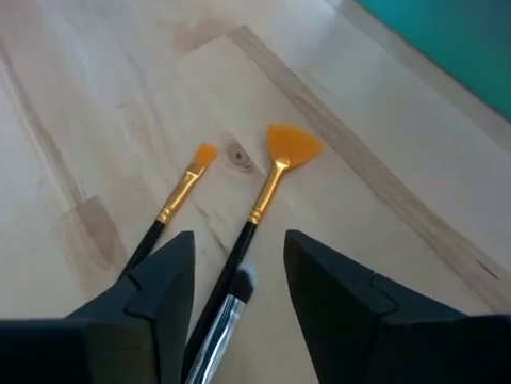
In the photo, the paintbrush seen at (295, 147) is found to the right of the gripper.
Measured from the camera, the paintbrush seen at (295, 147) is 151 mm away.
